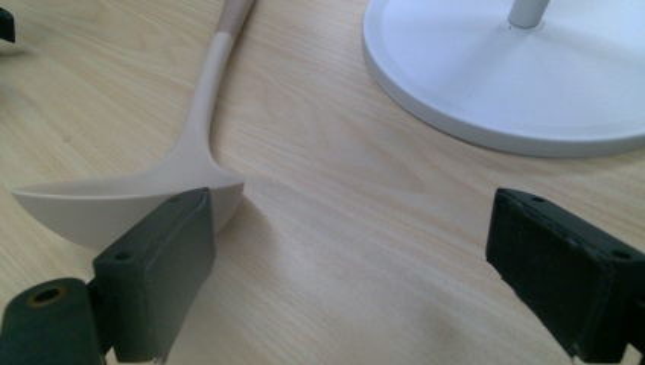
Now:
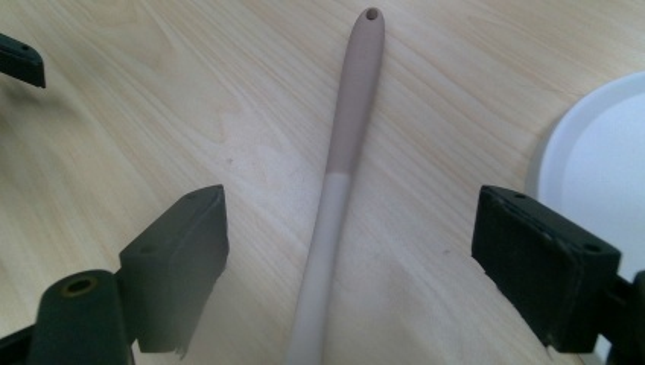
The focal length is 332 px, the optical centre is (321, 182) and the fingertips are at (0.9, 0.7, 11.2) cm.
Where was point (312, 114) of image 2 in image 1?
[210, 23]
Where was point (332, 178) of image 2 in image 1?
[219, 35]
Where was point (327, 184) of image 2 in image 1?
[215, 39]
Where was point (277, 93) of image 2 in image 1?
[185, 18]
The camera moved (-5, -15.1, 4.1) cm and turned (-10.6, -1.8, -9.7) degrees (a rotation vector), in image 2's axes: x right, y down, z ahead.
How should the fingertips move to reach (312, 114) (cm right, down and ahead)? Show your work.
Match in image 1: (210, 23)
Lens distortion: small
With the camera's turn undone = (210, 23) rotated by (10.6, 1.8, 9.7) degrees = (246, -77)
Disparity in y = -77 - 114 = -191 px
Pixels from centre = -77 - 182 = -259 px
Depth = (focal length * move down - pixels from centre * move ahead) / disparity = (332 * (-15.1) - (-259) * 4.1) / (-191) = (-5013.2 - (-1061.9)) / (-191) = -3951.3 / (-191) = 20.7 cm
Right of the camera = (x - centre x) * depth / focal length = (312 - 321) * 20.7 / 332 = -0.6 cm
Down from the camera = (y - centre y) * depth / focal length = (114 - 182) * 20.7 / 332 = -4.2 cm
Offset = (right, down, depth) - fingertips = (-0.6, -4.2, 20.7) - (0.9, 0.7, 11.2) = (-1.5, -4.9, 9.5) cm
Between the fingers? no
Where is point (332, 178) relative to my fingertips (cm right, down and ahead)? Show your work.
Match in image 1: (219, 35)
Lens distortion: small
With the camera's turn undone = (219, 35) rotated by (10.6, 1.8, 9.7) degrees = (254, -61)
Disparity in y = -61 - 178 = -239 px
Pixels from centre = -61 - 182 = -243 px
Depth = (focal length * move down - pixels from centre * move ahead) / disparity = (332 * (-15.1) - (-243) * 4.1) / (-239) = (-5013.2 - (-996.3)) / (-239) = -4016.9 / (-239) = 16.8 cm
Right of the camera = (x - centre x) * depth / focal length = (332 - 321) * 16.8 / 332 = 0.6 cm
Down from the camera = (y - centre y) * depth / focal length = (178 - 182) * 16.8 / 332 = -0.2 cm
Offset = (right, down, depth) - fingertips = (0.6, -0.2, 16.8) - (0.9, 0.7, 11.2) = (-0.3, -0.9, 5.6) cm
Between the fingers? no
